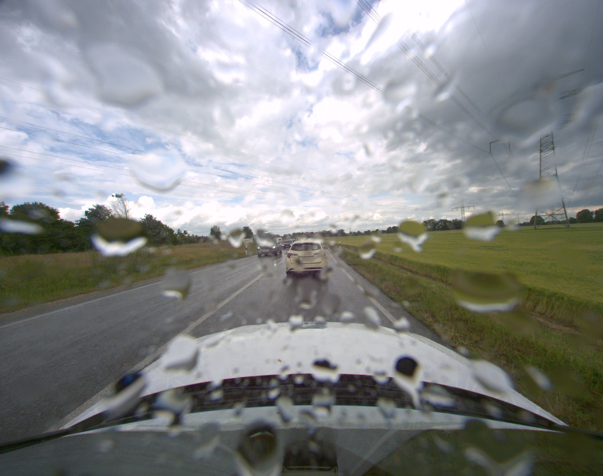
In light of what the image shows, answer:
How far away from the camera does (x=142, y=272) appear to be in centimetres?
1157

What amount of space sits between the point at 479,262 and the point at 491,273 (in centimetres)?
447

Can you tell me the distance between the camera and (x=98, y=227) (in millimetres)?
62500

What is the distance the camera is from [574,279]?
24.8 feet

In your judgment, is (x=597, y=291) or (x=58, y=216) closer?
(x=597, y=291)

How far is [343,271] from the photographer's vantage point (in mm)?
9887

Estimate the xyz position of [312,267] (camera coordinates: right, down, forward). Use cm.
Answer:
(24, 113, 844)

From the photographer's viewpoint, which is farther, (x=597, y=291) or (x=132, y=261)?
(x=132, y=261)

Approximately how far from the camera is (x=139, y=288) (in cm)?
754

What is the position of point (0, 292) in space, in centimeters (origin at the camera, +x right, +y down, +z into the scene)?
(-343, 62, 253)

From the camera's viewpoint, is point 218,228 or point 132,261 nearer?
point 132,261

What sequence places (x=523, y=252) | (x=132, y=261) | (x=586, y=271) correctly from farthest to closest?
(x=523, y=252) → (x=132, y=261) → (x=586, y=271)

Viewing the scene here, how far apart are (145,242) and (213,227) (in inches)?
1299

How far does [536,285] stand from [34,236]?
224ft

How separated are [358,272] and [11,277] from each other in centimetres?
901

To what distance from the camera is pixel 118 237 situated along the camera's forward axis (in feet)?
223

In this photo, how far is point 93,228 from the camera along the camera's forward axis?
206 ft

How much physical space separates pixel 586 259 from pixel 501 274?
9.70 m

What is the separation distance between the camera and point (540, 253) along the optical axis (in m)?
16.9

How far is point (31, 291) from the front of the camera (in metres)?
2.82

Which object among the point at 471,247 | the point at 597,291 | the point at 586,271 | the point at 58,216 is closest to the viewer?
the point at 597,291

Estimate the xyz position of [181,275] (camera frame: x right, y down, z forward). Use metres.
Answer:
(-5.68, 1.74, 10.33)

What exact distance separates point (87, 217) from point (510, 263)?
89.7m
